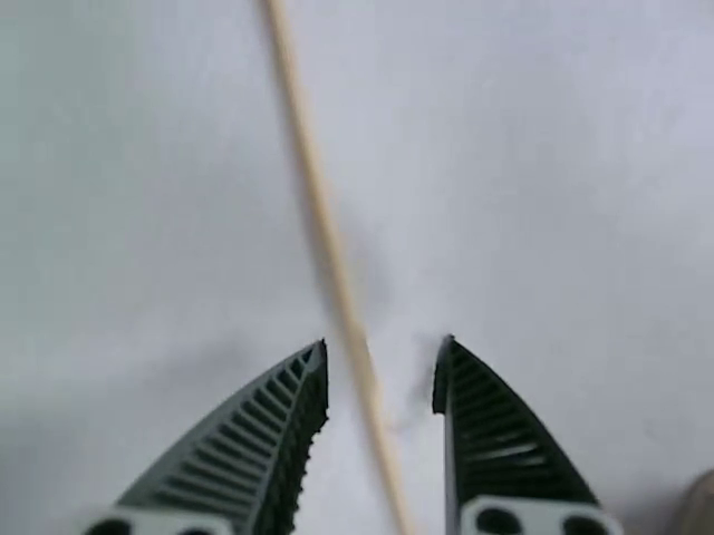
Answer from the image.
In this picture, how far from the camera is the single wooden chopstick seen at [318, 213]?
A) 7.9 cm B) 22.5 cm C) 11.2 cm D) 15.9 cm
D) 15.9 cm
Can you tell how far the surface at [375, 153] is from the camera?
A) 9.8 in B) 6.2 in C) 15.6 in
B) 6.2 in
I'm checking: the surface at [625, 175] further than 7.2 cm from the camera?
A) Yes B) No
A) Yes
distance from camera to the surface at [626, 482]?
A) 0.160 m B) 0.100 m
A) 0.160 m
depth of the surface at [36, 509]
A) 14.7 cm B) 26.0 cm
A) 14.7 cm
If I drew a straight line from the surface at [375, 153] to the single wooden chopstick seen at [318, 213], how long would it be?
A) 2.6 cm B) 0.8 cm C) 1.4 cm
A) 2.6 cm
